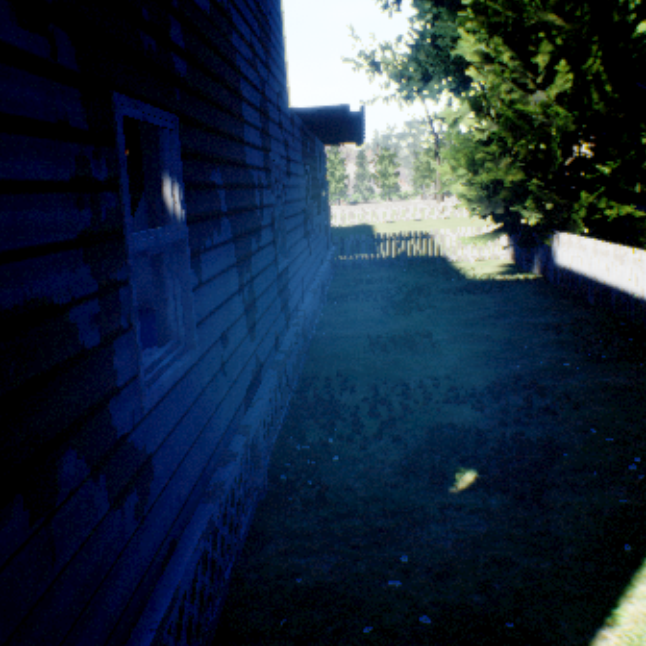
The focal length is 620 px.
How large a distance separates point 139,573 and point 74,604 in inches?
26.0

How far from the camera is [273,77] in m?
8.55

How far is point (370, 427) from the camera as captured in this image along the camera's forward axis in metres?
8.04

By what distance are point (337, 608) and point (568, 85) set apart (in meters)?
14.4

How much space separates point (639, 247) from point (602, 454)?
11424mm

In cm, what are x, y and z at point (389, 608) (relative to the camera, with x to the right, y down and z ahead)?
(48, 200, 478)

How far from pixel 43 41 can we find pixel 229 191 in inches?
124

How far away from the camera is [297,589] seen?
5092 millimetres

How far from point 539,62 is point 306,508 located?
43.8 ft

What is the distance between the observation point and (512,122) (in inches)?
574

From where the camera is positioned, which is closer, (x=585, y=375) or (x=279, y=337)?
(x=279, y=337)

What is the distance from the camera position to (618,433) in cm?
725

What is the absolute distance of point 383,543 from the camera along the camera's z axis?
5575mm

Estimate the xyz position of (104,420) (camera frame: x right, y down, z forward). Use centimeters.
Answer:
(-94, 40, 279)

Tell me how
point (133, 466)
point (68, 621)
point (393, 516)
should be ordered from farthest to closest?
1. point (393, 516)
2. point (133, 466)
3. point (68, 621)

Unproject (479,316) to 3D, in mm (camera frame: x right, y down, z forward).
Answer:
(3463, -208, 13627)

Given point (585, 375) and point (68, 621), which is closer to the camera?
point (68, 621)

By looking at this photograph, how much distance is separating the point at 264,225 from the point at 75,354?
189 inches

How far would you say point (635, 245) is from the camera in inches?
638

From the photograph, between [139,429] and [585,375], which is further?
[585,375]

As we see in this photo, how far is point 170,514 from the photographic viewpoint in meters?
3.62

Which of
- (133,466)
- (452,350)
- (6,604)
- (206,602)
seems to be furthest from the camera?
(452,350)

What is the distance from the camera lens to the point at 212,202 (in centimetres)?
476
